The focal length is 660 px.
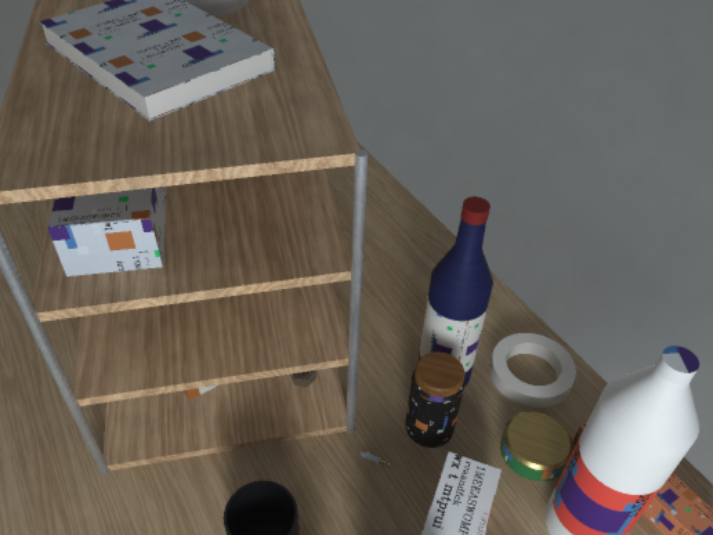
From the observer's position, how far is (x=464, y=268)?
77.4 cm

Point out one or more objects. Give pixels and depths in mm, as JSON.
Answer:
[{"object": "jar", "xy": [434, 398], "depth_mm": 776}, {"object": "mug", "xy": [263, 527], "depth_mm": 762}, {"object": "box", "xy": [459, 519], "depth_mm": 705}, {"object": "bottle", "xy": [460, 291], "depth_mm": 784}]

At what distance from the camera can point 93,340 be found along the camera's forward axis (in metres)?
0.768

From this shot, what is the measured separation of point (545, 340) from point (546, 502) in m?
0.242

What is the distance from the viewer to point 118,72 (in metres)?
0.614

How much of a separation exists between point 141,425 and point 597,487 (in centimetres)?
55.5

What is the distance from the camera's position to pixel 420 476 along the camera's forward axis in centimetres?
82.2

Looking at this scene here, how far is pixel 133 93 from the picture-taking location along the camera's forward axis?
0.599m

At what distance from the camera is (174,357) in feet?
2.474

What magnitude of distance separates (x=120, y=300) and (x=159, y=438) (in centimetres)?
28.2

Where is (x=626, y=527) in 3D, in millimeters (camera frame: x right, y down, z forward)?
(286, 276, 700)

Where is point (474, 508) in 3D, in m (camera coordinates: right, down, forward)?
(0.128, 0.262, 0.715)

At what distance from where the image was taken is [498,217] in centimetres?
237.8

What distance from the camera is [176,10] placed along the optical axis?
2.360 feet

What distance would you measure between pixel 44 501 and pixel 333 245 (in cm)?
47.7
